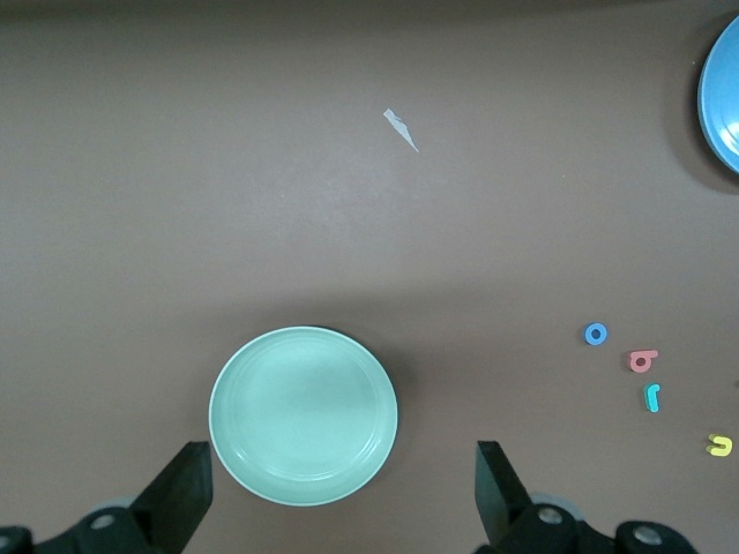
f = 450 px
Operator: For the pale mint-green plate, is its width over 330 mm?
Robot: No
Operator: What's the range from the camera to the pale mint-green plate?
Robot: 492 mm
